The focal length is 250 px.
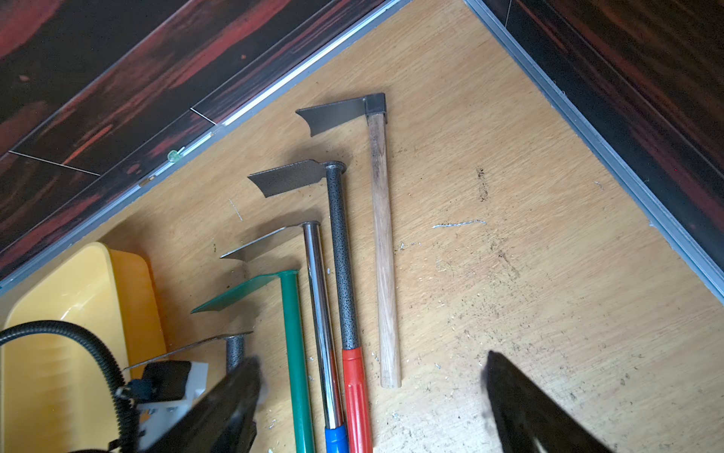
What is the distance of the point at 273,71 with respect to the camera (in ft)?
1.542

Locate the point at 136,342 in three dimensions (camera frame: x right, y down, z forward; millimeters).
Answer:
(-324, 154, 354)

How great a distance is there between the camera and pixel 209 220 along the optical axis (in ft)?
1.444

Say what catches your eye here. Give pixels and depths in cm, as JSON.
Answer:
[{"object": "storage box", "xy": [78, 294], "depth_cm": 47.3}]

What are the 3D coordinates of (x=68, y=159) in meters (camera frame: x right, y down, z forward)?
(-0.508, -0.103, 0.430)

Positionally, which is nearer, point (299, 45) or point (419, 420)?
point (419, 420)

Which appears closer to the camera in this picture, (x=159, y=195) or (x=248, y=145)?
(x=248, y=145)

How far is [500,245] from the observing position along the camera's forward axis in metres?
0.309

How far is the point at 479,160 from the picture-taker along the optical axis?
1.105 ft

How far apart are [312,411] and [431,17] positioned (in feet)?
1.866

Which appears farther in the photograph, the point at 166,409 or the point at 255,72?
the point at 255,72

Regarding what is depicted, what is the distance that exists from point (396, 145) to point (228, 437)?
0.350 metres

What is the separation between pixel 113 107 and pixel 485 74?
0.565m

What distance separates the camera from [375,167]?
348 mm

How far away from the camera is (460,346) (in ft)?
0.978

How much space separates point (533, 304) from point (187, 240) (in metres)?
0.532

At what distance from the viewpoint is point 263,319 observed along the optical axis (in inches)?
14.74

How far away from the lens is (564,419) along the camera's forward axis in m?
0.063
